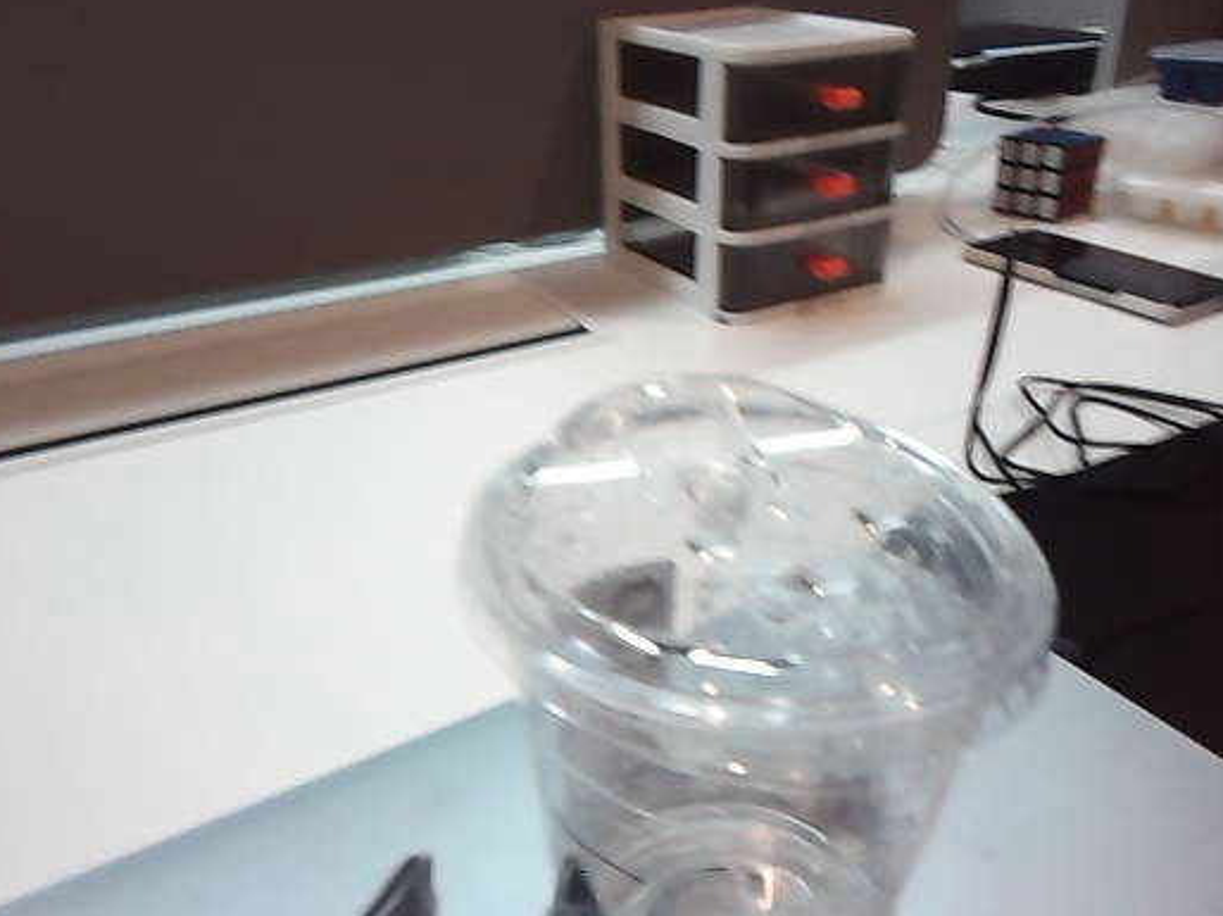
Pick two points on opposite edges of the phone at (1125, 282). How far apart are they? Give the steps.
True size ~ 16.1 cm
Opposite edges: (982, 243), (1221, 308)
Apparent size = sqrt((1221 - 982)**2 + (308 - 243)**2) = 248 px
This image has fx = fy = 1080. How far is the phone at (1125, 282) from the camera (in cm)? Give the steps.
Distance = focal length * true size / apparent size = 1080 * 16.1 / 248 = 70.1 cm
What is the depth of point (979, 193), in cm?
91.7
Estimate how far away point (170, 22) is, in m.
0.58
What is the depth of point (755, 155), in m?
0.61
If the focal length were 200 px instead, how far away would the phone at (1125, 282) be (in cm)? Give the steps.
Distance = focal length * true size / apparent size = 200 * 16.1 / 248 = 13.0 cm
